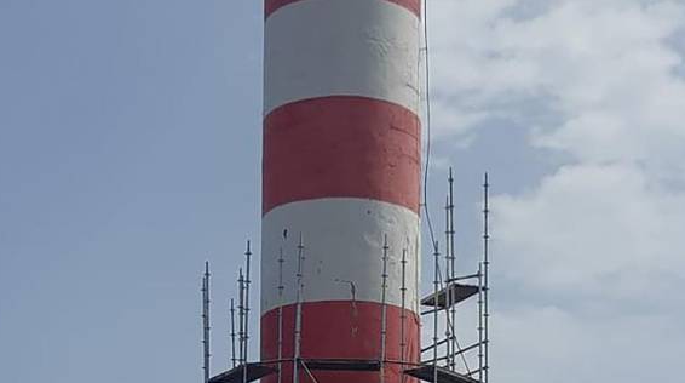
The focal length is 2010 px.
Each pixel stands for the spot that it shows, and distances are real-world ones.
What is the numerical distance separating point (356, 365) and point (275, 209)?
9.27 ft

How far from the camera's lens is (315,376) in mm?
28239

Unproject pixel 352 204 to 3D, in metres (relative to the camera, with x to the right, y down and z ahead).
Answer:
(0.15, 0.18, 28.85)

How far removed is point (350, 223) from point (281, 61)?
284 cm

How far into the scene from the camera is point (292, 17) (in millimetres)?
30006

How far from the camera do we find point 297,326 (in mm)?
28236

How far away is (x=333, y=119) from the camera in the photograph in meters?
29.2

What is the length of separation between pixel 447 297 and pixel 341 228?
2.49 metres

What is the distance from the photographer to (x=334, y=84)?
2936 cm

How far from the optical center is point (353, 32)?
97.1 feet

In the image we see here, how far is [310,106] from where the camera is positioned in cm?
2937

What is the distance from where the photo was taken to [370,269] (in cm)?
2869

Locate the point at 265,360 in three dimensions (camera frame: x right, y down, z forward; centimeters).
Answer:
(-110, 242, 2886)

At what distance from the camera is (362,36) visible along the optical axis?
29.6 metres

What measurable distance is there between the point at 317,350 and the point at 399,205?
254cm

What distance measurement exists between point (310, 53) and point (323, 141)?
140 cm

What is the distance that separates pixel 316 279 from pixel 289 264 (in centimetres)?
49

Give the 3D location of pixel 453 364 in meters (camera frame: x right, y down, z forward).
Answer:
(1.63, 2.54, 29.67)
